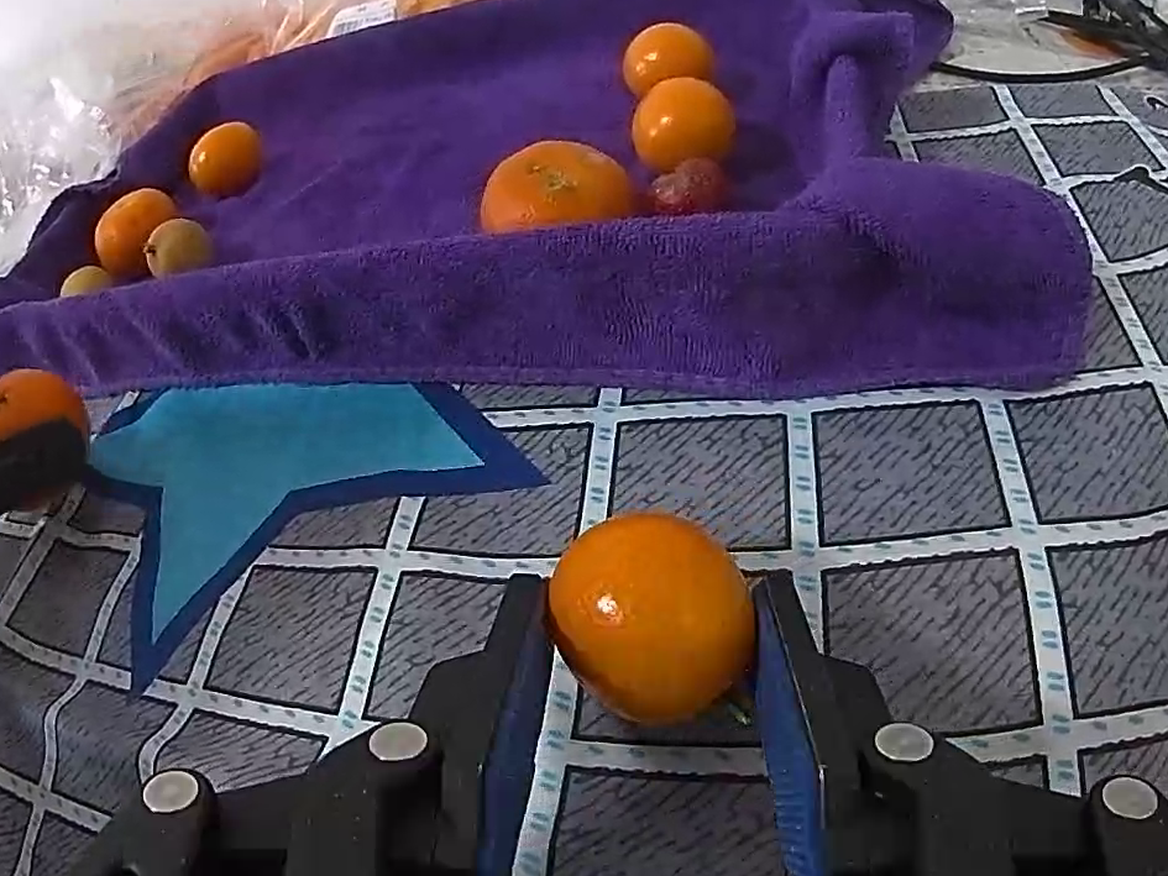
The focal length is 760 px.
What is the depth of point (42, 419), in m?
0.16
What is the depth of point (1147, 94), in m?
0.23
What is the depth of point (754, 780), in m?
0.11
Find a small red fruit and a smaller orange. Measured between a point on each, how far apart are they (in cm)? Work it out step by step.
Small red fruit: at (686, 190), depth ≈ 19.0 cm
Smaller orange: at (680, 124), depth ≈ 20.8 cm
Difference across the image ≈ 2.6 cm
Depth difference = 20.8 − 19.0 = 1.8 cm
Distance = √(difference across the image² + depth difference²) = √(2.6² + 1.8²) = 3.2 cm
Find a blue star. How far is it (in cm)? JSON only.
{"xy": [226, 463], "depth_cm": 18.4}
